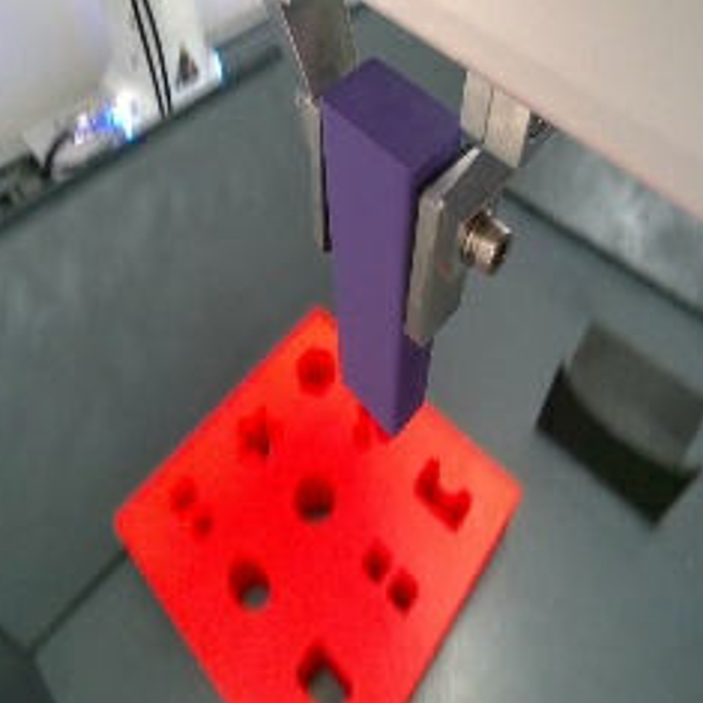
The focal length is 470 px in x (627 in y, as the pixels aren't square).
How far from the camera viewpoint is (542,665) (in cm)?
35.6

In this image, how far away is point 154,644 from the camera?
1.198ft

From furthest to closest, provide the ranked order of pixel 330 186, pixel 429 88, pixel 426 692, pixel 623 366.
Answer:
pixel 429 88, pixel 623 366, pixel 426 692, pixel 330 186

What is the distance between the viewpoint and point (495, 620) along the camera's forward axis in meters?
0.373

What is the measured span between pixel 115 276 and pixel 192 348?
0.260 feet

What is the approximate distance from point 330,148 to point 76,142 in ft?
2.123

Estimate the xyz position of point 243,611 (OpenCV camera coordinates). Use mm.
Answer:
(-77, 139, 330)

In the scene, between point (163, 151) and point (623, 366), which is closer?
point (163, 151)

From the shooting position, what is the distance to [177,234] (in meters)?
0.427

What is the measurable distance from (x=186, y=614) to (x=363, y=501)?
0.143 metres

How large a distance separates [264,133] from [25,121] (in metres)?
0.511

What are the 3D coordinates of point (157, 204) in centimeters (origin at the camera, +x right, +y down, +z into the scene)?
(-17.3, -9.8, 41.8)

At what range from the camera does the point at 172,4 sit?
56.1 centimetres

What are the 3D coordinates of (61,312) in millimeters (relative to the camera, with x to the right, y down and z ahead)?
(-234, -23, 376)

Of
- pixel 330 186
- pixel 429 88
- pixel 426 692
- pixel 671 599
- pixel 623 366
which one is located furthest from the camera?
pixel 429 88

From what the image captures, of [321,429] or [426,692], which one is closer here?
[426,692]

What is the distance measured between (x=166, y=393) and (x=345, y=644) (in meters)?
0.227

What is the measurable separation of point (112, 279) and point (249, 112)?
181 millimetres

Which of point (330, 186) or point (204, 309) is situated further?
point (204, 309)

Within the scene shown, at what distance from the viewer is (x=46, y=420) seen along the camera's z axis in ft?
1.210

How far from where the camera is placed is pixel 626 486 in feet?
1.348

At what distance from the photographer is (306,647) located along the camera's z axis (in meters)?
0.318

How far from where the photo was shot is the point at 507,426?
462 millimetres
